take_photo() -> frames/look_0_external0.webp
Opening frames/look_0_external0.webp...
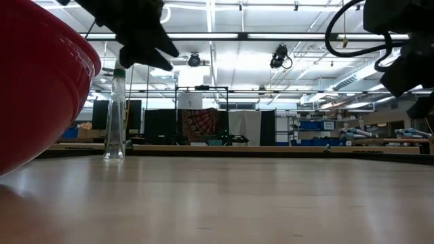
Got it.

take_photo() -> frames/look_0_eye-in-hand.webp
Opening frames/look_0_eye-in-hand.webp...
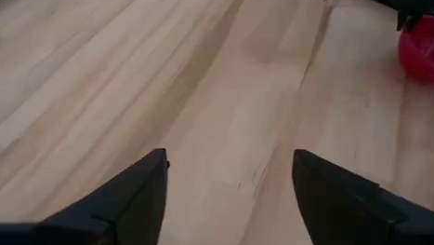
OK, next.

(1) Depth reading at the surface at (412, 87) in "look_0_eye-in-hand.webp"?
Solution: The image puts the surface at (412, 87) in "look_0_eye-in-hand.webp" at a depth of 449mm.
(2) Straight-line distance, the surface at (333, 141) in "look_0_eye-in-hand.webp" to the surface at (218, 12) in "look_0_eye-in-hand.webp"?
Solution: In the real scene, the surface at (333, 141) in "look_0_eye-in-hand.webp" and the surface at (218, 12) in "look_0_eye-in-hand.webp" are separated by 246mm, point to point.
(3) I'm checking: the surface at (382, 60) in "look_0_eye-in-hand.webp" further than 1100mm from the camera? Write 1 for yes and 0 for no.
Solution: 0
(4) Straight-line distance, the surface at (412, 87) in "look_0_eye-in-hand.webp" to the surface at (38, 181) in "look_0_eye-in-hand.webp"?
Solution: The surface at (412, 87) in "look_0_eye-in-hand.webp" and the surface at (38, 181) in "look_0_eye-in-hand.webp" sit about 497mm from each other.
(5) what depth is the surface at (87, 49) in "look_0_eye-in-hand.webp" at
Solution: In camera coordinates, the surface at (87, 49) in "look_0_eye-in-hand.webp" has a depth of 355mm.
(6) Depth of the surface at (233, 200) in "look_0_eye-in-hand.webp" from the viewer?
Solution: The camera sees the surface at (233, 200) in "look_0_eye-in-hand.webp" at a depth of 296mm.
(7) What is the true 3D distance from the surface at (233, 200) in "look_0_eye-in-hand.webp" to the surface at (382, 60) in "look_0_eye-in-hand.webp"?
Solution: A straight line from the surface at (233, 200) in "look_0_eye-in-hand.webp" to the surface at (382, 60) in "look_0_eye-in-hand.webp" would be 341mm long.
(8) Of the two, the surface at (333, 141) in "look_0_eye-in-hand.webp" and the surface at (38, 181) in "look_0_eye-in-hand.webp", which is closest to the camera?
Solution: Of the two, the surface at (333, 141) in "look_0_eye-in-hand.webp" and the surface at (38, 181) in "look_0_eye-in-hand.webp", the one nearest the camera is the surface at (38, 181) in "look_0_eye-in-hand.webp".
